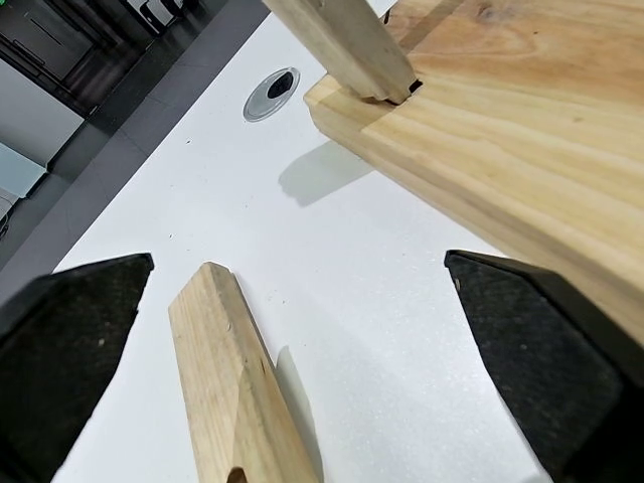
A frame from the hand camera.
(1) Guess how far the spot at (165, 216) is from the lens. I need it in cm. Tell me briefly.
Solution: From the viewpoint of this photo, the spot at (165, 216) is 30.2 centimeters away.
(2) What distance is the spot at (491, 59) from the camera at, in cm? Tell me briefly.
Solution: Along the camera's viewing axis, the spot at (491, 59) is 13.9 centimeters out.
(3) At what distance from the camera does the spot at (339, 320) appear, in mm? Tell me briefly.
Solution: The range from the camera to the spot at (339, 320) is 141 millimeters.
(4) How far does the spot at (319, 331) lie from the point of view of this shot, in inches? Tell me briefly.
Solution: The spot at (319, 331) has a depth from the camera of 5.7 inches.
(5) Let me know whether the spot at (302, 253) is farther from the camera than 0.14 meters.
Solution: yes
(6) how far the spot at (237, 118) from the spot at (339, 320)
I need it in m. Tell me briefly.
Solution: The spot at (237, 118) and the spot at (339, 320) sit about 0.271 meters from each other.
